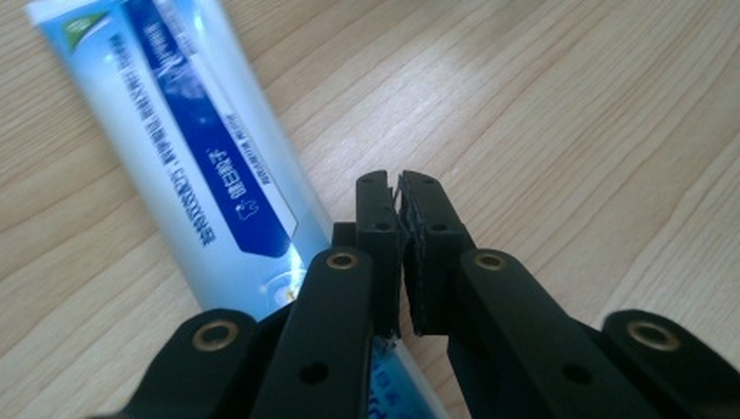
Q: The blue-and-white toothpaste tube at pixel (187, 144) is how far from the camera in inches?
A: I'd estimate 4.2 in.
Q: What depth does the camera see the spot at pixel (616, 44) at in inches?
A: About 5.8 in from the camera.
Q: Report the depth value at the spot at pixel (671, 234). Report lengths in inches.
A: Maybe 5.0 in.
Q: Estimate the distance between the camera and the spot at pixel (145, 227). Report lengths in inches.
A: 4.6 in.
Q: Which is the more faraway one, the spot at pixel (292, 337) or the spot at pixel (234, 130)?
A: I'd go with the spot at pixel (234, 130).
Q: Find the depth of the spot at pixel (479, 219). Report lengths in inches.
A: Estimated at 4.9 in.
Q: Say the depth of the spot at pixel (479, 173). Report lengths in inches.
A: Approximately 5.1 in.
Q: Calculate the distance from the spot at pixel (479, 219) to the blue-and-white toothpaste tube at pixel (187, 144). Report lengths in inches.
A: approx 3.6 in
